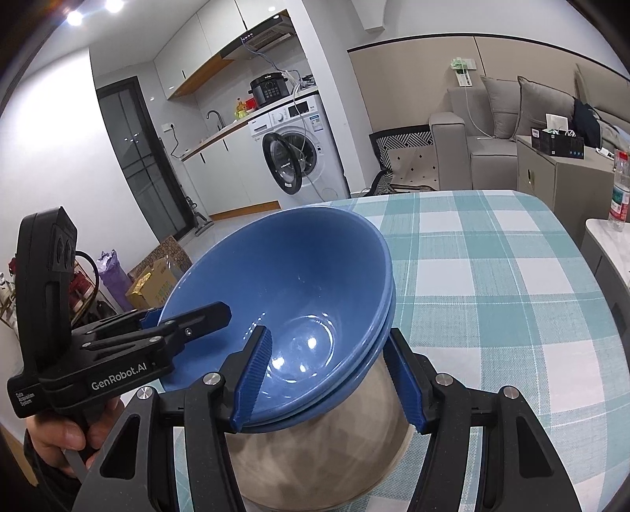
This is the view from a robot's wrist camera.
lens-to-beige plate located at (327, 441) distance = 6 in.
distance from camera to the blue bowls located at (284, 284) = 8 in.
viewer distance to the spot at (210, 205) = 98 in.
